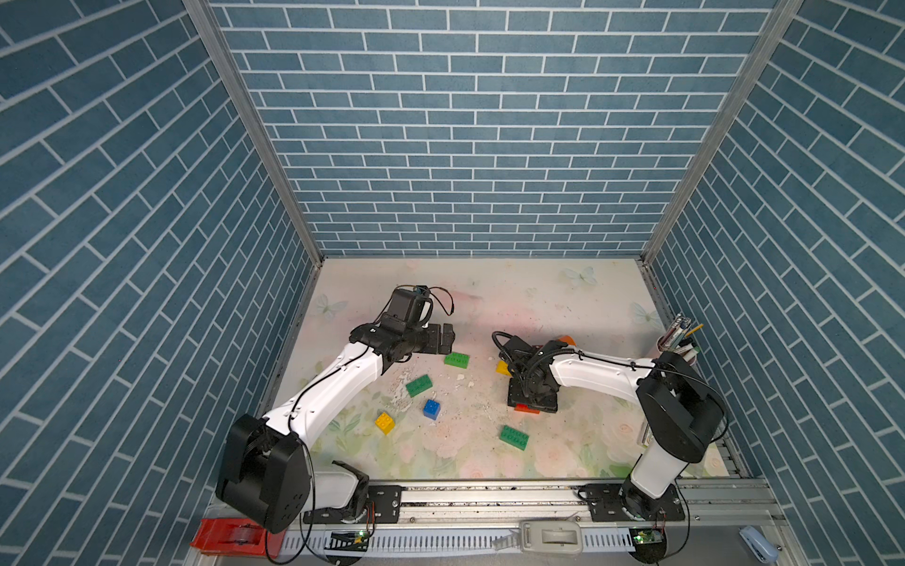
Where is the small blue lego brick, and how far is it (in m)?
(431, 409), 0.856 m
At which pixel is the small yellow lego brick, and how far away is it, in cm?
(386, 424), 83.3 cm
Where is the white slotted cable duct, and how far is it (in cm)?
(439, 540), 71.6 cm
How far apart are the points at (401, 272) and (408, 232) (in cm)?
14.1
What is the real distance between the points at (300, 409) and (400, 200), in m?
0.772
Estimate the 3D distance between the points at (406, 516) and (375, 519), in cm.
6.3
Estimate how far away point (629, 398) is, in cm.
52.7
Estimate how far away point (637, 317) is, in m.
1.089
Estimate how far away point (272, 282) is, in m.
0.997
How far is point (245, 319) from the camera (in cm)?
87.1
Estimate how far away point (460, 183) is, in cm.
104.1
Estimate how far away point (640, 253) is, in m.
1.277
